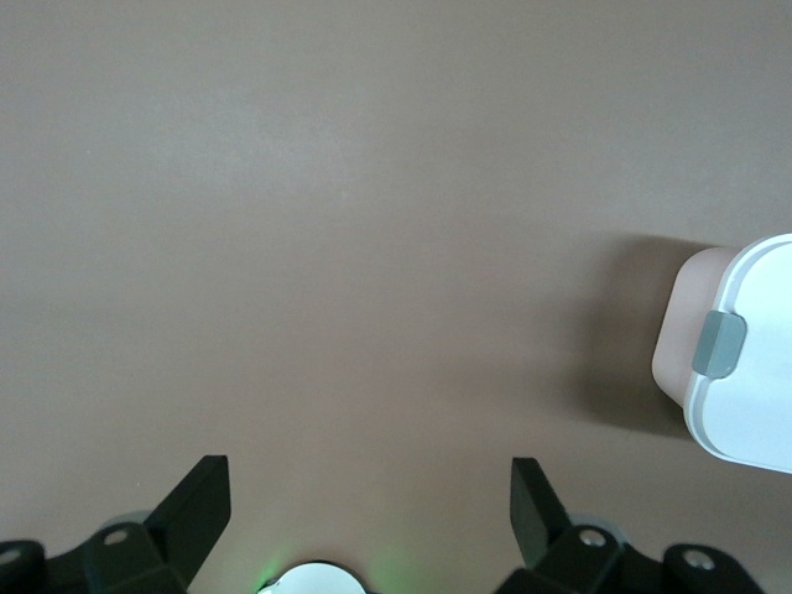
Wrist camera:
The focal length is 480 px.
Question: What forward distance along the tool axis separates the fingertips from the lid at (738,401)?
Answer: 0.271 metres

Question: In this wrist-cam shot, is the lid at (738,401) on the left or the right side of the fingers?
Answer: right

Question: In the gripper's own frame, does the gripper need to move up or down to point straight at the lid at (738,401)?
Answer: down

